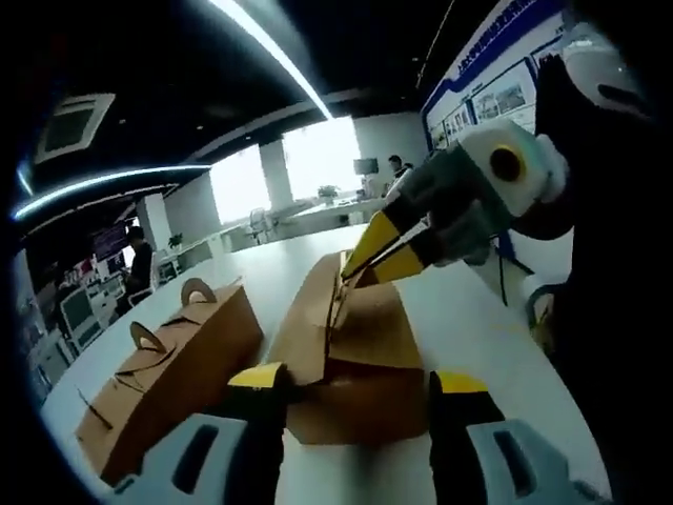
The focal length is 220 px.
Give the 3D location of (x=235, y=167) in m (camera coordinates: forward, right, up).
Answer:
(4.300, -2.797, 2.447)

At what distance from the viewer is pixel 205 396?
0.502ft

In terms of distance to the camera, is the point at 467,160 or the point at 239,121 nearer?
the point at 467,160

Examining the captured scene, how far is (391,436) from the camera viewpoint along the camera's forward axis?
12.6 centimetres

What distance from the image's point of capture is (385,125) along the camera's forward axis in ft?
13.300

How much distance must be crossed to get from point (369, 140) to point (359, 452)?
198.41 inches

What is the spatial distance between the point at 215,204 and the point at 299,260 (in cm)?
538.9

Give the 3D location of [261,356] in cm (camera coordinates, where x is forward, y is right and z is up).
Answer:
(25.5, -11.9, -10.9)

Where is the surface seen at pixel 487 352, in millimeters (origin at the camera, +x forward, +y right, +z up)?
(185, 135, -82)

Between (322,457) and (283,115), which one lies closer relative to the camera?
(322,457)

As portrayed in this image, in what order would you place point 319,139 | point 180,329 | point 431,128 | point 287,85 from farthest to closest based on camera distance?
point 319,139, point 431,128, point 287,85, point 180,329

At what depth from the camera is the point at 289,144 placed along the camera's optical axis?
4.178 m

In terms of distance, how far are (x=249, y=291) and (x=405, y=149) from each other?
188.91 inches

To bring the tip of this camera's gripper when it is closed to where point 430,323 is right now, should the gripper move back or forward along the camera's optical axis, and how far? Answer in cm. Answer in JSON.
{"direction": "forward", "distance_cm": 13.2}

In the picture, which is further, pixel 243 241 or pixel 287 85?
pixel 243 241

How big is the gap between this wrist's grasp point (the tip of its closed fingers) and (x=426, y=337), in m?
0.140

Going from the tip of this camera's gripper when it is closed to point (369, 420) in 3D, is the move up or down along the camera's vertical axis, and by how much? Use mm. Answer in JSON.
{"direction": "down", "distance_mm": 41}

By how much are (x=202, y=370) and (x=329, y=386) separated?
0.151 m

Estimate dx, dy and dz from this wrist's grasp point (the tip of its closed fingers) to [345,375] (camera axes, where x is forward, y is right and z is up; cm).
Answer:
(-1.7, -0.2, -0.3)

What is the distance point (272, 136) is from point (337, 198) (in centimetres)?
246.0

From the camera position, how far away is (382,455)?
11.8 cm

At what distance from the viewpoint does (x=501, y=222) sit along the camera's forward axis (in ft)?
0.399

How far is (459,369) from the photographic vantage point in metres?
0.177

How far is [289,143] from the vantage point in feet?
13.677

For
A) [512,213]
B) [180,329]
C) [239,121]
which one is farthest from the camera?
[239,121]

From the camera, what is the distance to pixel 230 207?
15.215 ft

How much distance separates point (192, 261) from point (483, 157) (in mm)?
4682
